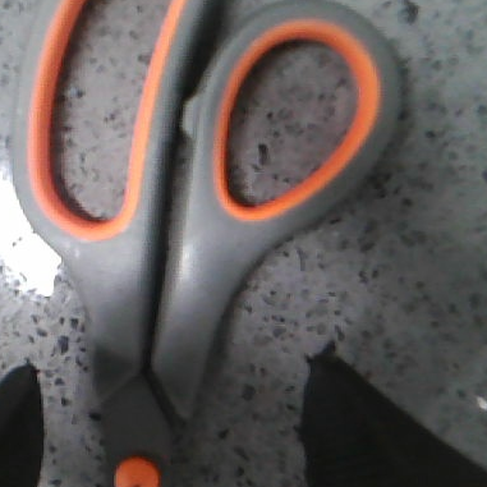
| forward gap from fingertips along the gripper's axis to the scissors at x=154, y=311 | 2 cm |
